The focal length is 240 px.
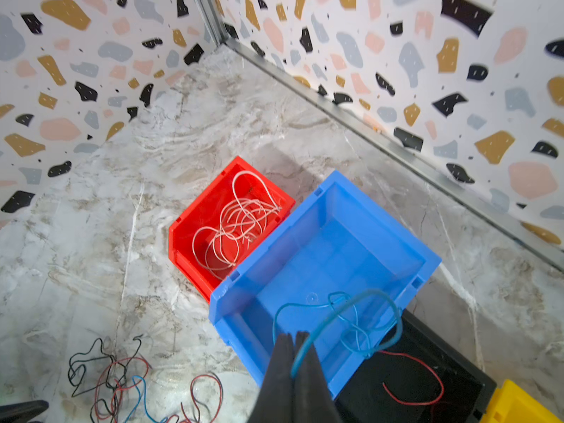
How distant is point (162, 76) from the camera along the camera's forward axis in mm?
602

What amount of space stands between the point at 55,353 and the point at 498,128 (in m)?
0.71

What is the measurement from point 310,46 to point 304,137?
0.15 m

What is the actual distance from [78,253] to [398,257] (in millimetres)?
537

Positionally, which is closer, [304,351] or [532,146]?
[304,351]

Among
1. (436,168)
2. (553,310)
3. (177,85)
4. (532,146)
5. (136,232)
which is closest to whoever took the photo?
(532,146)

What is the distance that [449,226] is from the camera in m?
0.36

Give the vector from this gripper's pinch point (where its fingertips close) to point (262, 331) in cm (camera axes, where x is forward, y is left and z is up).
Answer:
(25.1, 3.3, -11.2)

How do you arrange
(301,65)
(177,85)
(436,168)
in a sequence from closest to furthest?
(436,168)
(301,65)
(177,85)

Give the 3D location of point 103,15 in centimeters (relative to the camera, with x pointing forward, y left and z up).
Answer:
(46.7, 33.7, 34.8)

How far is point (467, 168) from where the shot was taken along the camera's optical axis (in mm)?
365

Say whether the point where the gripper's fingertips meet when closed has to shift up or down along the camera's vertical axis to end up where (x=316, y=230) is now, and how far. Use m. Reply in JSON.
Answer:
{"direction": "up", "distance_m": 0.023}

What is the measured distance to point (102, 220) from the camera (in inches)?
18.28

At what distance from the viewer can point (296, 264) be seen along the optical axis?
1.218 ft

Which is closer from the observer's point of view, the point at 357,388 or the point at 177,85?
the point at 357,388

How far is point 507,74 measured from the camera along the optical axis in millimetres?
249

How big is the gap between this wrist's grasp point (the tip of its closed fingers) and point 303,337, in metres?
0.004

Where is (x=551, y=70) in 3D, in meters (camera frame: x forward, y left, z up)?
(0.220, -0.271, 0.132)

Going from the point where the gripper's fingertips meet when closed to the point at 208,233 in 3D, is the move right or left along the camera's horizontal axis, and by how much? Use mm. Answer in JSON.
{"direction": "left", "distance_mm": 124}

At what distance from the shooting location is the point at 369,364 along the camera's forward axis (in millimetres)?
311

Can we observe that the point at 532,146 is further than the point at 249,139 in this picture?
No

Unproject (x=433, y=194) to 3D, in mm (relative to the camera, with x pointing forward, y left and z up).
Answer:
(377, -251, 27)

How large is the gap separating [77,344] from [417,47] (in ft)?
2.11

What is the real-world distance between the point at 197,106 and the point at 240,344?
0.45 m

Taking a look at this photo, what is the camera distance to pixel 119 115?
0.59 m

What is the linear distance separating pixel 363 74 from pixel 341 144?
11.3 cm

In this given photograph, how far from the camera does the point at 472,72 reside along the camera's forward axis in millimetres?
273
